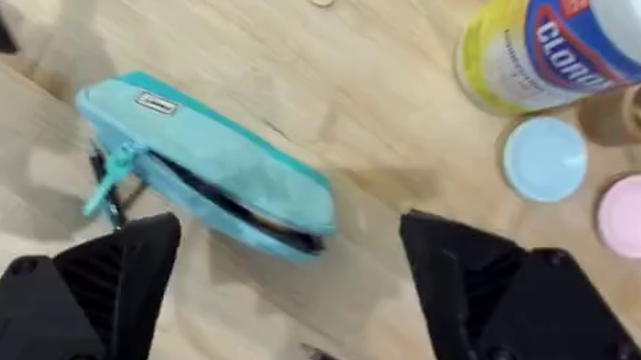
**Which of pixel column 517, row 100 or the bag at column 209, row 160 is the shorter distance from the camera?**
The bag at column 209, row 160.

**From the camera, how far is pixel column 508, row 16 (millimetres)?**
Roughly 376 mm.

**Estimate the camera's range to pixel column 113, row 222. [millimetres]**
Roughly 425 mm.

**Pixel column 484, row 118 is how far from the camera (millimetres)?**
Roughly 480 mm.

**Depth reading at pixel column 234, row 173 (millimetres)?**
Roughly 364 mm.

